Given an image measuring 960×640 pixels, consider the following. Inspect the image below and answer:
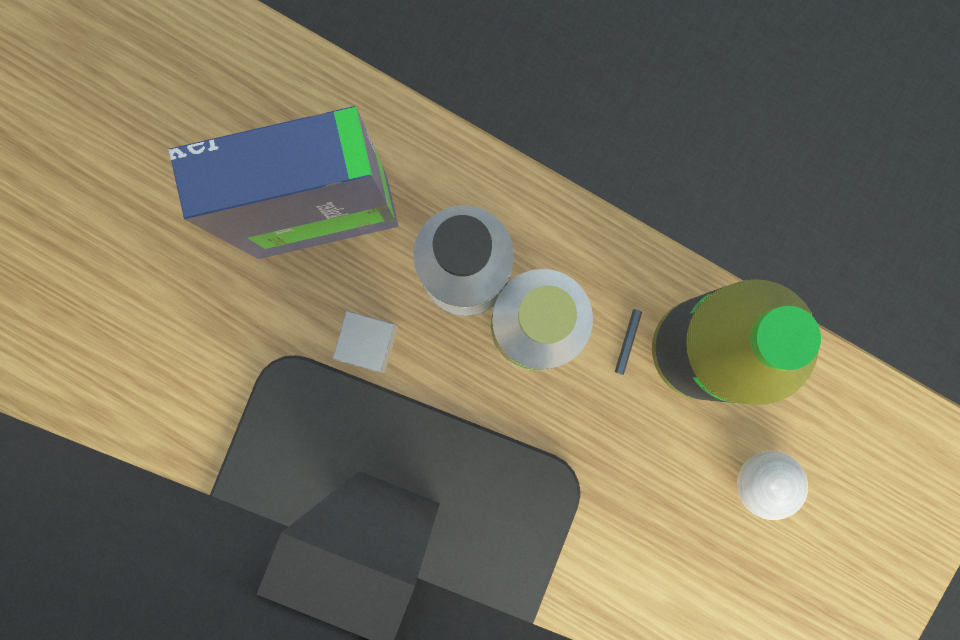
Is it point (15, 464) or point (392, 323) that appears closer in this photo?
point (15, 464)

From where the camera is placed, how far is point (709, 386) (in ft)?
1.860

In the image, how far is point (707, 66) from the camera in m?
1.337

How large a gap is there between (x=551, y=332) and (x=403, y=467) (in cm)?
17.6

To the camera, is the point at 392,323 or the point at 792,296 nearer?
the point at 792,296

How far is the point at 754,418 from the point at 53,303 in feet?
1.504

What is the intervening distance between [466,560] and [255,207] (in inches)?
10.75

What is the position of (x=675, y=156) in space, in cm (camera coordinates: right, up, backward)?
(24.2, 20.2, -133.1)

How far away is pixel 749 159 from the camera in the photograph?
1.331 meters

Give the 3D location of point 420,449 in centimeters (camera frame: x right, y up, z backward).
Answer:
(-3.8, -8.2, -68.1)

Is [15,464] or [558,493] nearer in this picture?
[15,464]

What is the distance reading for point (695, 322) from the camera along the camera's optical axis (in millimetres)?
564

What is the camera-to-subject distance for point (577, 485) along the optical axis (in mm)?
681

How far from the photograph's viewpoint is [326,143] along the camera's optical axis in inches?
20.53

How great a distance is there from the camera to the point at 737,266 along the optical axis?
1.324m

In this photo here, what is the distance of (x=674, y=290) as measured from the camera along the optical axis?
697mm

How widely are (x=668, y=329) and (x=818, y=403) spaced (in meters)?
0.126
